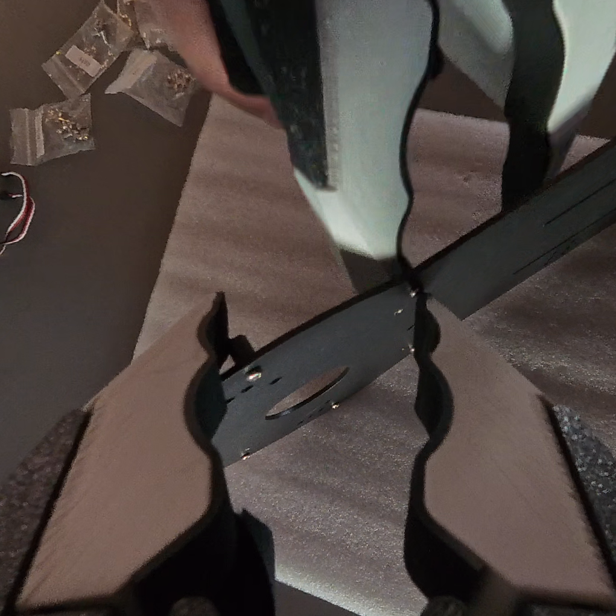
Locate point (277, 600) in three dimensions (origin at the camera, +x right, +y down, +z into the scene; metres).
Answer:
(-0.017, 0.167, 0.263)

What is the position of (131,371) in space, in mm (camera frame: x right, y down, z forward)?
(-36, 14, 102)

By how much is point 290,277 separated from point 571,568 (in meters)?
0.239

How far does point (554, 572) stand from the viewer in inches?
2.38

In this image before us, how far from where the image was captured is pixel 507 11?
12.4cm

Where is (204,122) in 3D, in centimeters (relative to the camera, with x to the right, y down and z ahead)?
(-6.5, -11.6, 32.6)

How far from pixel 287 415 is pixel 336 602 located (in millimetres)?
119

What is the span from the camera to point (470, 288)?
0.194m

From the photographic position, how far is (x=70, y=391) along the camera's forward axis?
1.037 feet

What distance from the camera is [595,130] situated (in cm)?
26.5

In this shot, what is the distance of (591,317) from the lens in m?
0.246

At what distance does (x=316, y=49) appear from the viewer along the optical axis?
9.2 cm

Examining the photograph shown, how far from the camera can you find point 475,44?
14.9 centimetres

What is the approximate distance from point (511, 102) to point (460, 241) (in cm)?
4.1

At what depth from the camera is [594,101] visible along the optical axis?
0.268 meters
